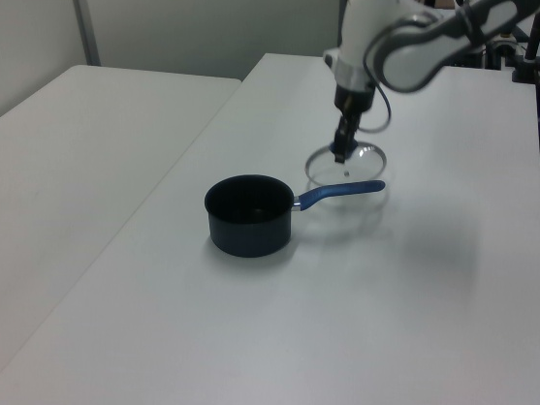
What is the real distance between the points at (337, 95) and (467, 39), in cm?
28.5
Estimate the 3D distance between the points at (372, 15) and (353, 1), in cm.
4.2
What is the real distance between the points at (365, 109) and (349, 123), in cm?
4.0
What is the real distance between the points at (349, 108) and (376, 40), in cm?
14.5
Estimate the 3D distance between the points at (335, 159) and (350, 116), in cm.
11.1
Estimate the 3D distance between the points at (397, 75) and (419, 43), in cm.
5.8
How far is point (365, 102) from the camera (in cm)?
111.6
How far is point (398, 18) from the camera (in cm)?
100.4
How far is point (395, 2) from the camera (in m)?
0.987
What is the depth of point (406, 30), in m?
0.948
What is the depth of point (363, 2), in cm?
98.7
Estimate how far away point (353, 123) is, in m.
1.162
